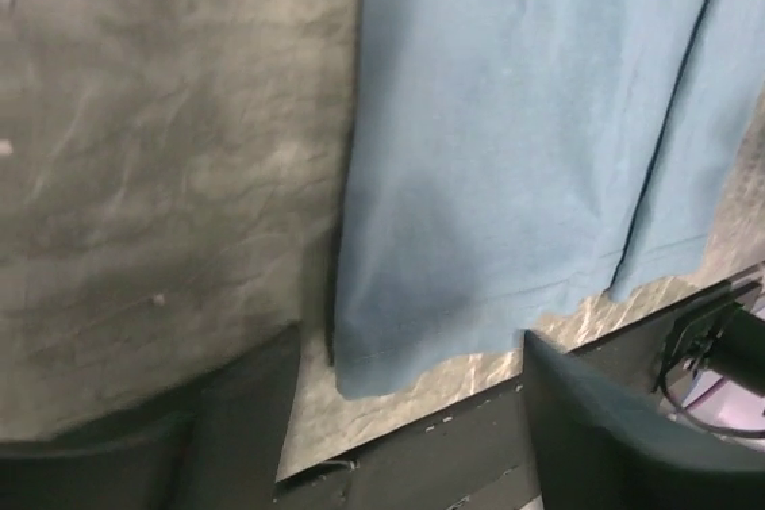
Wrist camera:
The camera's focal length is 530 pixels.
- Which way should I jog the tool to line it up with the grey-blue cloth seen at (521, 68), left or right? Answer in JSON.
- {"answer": "right"}
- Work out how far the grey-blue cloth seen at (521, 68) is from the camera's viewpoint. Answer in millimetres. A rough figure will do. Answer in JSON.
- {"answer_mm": 172}
